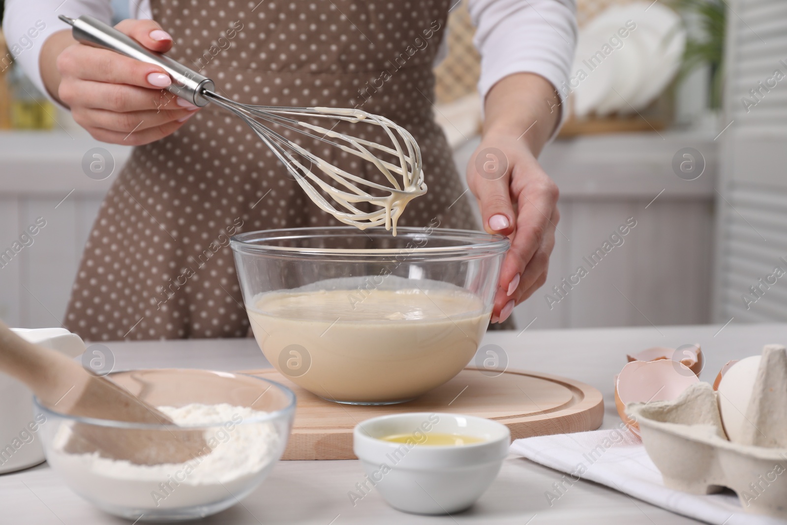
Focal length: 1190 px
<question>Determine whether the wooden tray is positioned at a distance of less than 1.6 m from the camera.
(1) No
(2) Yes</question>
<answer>2</answer>
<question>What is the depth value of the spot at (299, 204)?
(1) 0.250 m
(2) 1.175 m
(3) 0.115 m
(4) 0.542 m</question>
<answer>2</answer>
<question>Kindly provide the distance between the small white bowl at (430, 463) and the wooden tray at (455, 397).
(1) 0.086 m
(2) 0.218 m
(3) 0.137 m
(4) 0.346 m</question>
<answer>2</answer>
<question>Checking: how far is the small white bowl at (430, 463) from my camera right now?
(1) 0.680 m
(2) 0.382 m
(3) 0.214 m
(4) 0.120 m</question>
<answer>1</answer>
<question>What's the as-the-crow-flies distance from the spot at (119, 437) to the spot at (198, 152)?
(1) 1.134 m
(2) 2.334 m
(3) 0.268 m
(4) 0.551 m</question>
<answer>4</answer>
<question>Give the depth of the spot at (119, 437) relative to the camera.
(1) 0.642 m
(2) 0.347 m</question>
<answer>1</answer>
